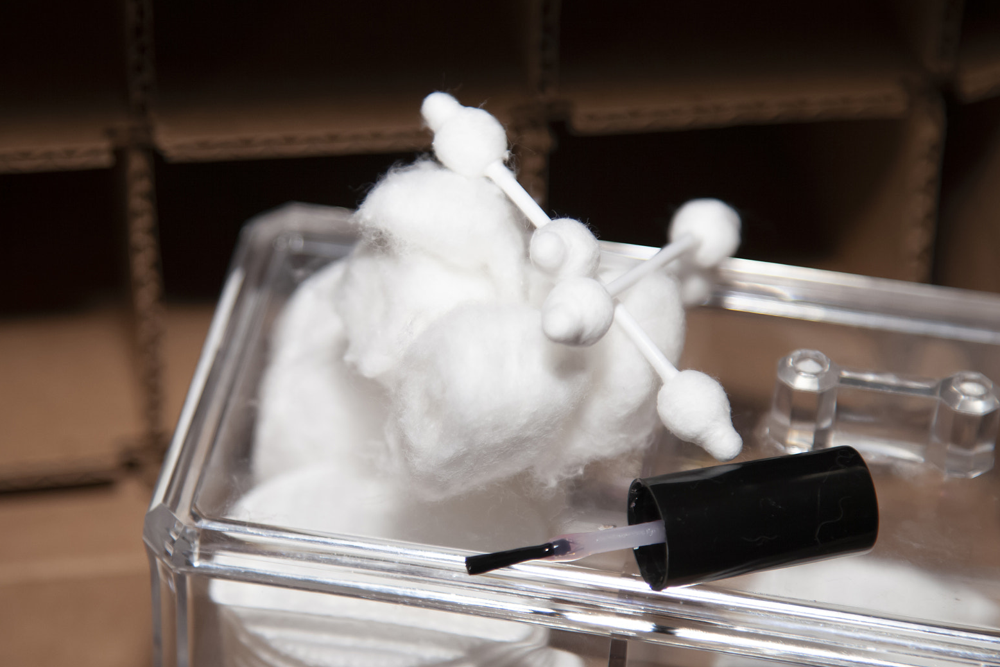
Question: What length does the nail polish brush have?
Answer: 6.1 cm

Question: Can I get the width of the white cotton ball pile at (479, 337)?
Answer: 6.2 cm

Question: Jaw opening for the nail polish brush?
Answer: 1.6 cm

Question: I'm wondering how far the nail polish brush at (730, 520) is from the cotton swab at (571, 307).
Answer: 4.0 cm

